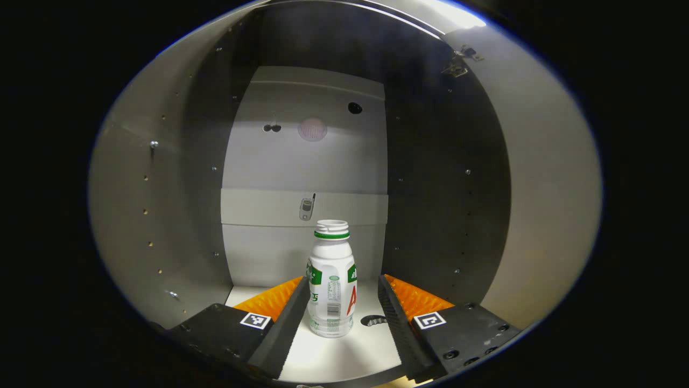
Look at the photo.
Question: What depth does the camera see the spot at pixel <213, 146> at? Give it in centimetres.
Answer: 21.1 centimetres

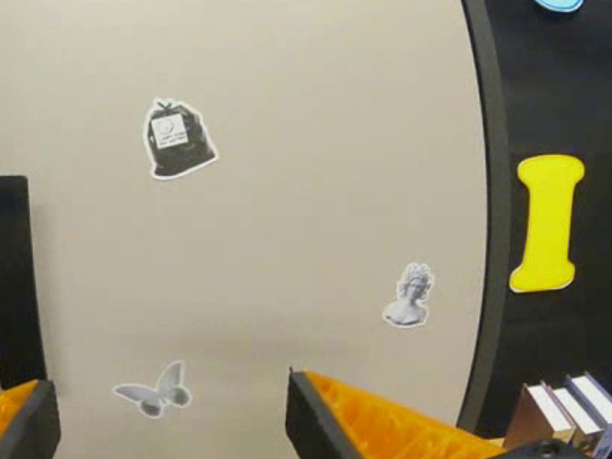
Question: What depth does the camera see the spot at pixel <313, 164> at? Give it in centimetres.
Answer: 35.0 centimetres

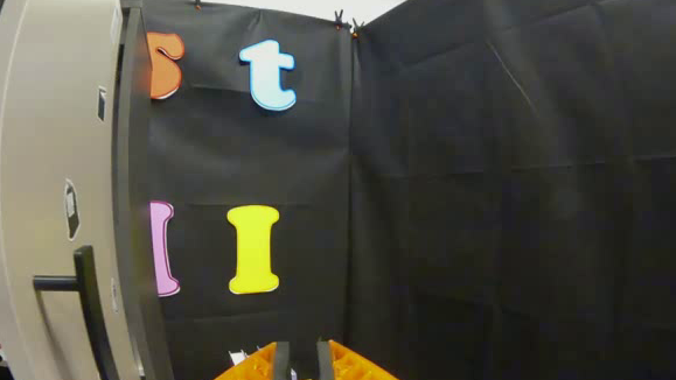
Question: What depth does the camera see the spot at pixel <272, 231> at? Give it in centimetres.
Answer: 118.4 centimetres

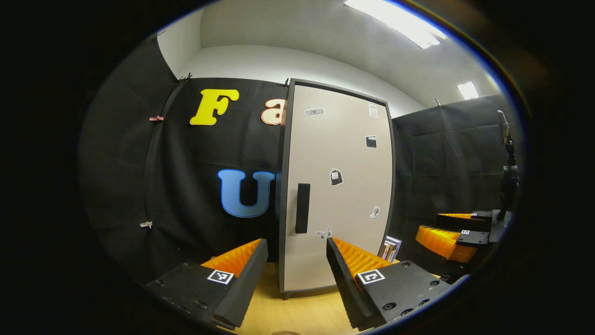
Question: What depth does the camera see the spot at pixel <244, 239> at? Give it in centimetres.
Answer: 73.3 centimetres

